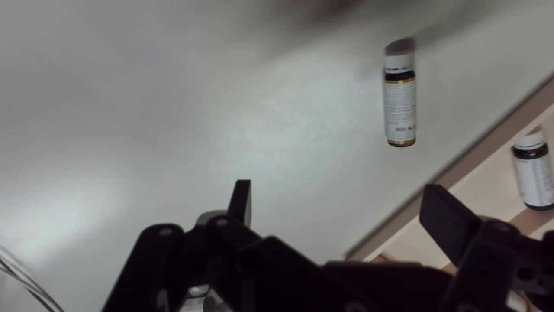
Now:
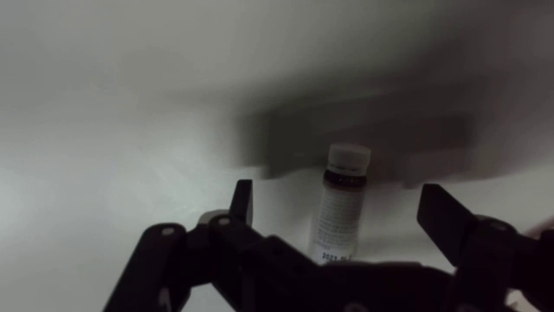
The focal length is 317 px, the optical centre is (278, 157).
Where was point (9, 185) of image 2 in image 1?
[190, 139]
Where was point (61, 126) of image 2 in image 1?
[211, 94]
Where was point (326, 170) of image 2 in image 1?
[386, 73]
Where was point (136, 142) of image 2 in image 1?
[258, 91]
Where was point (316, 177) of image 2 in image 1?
[379, 80]
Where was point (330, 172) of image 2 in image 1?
[388, 74]
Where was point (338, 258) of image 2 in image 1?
[406, 128]
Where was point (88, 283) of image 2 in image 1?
hidden
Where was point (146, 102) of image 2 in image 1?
[257, 63]
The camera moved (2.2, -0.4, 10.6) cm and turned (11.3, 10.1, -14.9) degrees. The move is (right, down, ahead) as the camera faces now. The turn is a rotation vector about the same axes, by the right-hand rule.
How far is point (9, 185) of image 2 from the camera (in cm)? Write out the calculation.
Same point in image 1: (190, 139)
Lens distortion: small
Without the rotation = (190, 139) rotated by (-11.3, -10.1, 14.9) degrees = (126, 171)
Parallax in x = 126 − 9 = 117 px
Pixels from centre = 126 − 278 = -152 px
Depth = (focal length × move right − pixels from centre × move ahead) / parallax = (317 × 2.2 − (-152) × 10.6) / 117 = (697.4 − (-1611.2)) / 117 = 2308.6 / 117 = 19.7 cm
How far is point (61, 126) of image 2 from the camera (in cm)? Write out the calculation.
Same point in image 1: (211, 94)
Lens distortion: small
Without the rotation = (211, 94) rotated by (-11.3, -10.1, 14.9) degrees = (164, 132)
Parallax in x = 164 − 61 = 103 px
Pixels from centre = 164 − 278 = -114 px
Depth = (focal length × move right − pixels from centre × move ahead) / parallax = (317 × 2.2 − (-114) × 10.6) / 103 = (697.4 − (-1208.4)) / 103 = 1905.8 / 103 = 18.5 cm
